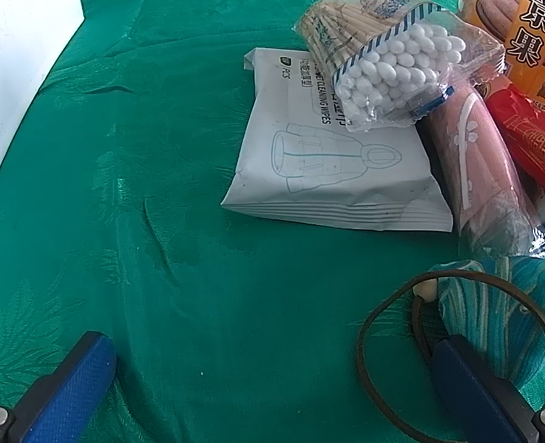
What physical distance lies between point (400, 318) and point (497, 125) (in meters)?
0.093

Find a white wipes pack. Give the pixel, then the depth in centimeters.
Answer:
(326, 158), 14.4 centimeters

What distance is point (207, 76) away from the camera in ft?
0.704

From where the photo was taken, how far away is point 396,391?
0.107m

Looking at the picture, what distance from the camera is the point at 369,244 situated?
14.1 cm

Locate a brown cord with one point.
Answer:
(531, 302)

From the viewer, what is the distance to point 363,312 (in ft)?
0.408

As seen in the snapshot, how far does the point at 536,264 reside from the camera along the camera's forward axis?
0.094 meters

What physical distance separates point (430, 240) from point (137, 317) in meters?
0.116

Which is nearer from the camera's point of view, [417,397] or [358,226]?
[417,397]

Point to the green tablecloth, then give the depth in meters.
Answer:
(176, 296), 0.127 meters

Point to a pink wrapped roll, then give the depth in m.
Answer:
(480, 171), 0.121 m

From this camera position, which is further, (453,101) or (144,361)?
(453,101)

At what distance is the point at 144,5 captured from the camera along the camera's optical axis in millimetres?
303

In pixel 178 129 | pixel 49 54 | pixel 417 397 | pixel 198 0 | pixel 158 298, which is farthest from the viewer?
pixel 198 0

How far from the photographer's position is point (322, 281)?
0.432 feet

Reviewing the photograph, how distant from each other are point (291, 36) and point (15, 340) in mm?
254

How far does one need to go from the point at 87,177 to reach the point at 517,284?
0.180 metres

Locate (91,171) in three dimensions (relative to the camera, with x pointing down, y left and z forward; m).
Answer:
(-0.025, 0.087, 0.165)

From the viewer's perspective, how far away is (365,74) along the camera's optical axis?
0.464 feet

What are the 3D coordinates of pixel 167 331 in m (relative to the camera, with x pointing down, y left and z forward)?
(0.037, 0.036, 0.119)
